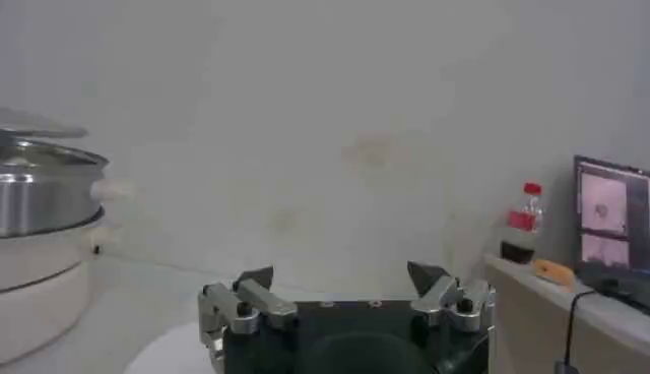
Operator: how far away is the spot at pixel x=597, y=121 from the spot at pixel x=284, y=278
I need it in centimetres. Roughly is fine. Leave out the unit.
Robot: 78
Operator: Tell me the distance from the camera to the spot at pixel x=555, y=40. I need it in centimetres. Roughly is fine. Leave out the unit.
Robot: 70
Operator: How far does the camera sit from the spot at pixel x=170, y=27 (centimetres)? Roughly is fine. Leave out the unit.
Robot: 65
Operator: In this picture, how far from the camera is the spot at pixel x=597, y=121 (centimetres)? Roughly is fine. Leave out the unit.
Robot: 74
